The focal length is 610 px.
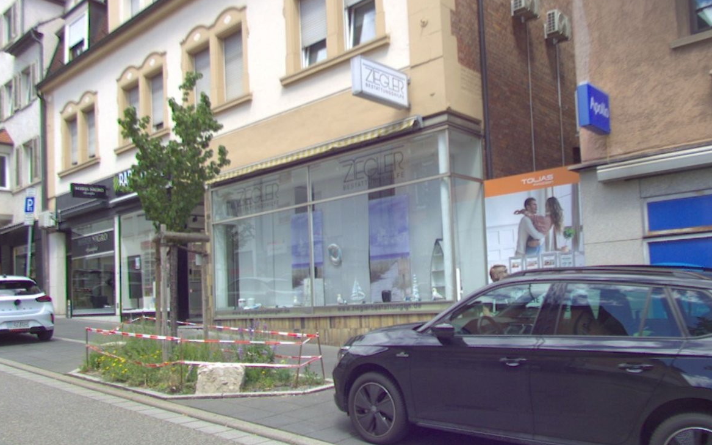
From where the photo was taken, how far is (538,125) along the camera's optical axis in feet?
43.0

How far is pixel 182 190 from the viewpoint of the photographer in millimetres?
9107

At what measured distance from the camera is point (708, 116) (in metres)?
7.67

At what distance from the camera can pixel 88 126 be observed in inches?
799

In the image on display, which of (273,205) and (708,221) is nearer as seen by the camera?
(708,221)

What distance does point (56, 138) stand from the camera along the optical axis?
70.4 feet

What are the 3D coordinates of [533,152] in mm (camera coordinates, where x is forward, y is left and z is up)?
(12779, -3724, 1420)

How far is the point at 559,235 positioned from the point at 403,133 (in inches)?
128

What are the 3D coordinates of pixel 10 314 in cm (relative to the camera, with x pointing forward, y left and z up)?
(1282, 727, -189)

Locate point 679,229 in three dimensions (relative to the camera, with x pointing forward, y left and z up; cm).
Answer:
(780, -417, -9)

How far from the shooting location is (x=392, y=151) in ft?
38.5

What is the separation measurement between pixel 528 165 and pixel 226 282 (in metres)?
7.66

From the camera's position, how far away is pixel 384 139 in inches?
449

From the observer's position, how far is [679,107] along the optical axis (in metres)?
7.89

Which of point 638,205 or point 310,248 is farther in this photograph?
point 310,248

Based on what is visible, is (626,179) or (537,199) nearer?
(626,179)

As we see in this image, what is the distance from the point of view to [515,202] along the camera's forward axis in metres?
10.6

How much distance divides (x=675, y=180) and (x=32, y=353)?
11.5m

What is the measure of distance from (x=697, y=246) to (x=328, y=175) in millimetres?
7418

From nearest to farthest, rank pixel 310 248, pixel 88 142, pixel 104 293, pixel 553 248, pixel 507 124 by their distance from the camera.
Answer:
pixel 553 248 → pixel 507 124 → pixel 310 248 → pixel 88 142 → pixel 104 293

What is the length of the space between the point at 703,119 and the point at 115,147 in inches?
624

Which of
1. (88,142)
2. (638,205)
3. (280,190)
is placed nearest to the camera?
(638,205)

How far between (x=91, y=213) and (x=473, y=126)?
13353 mm
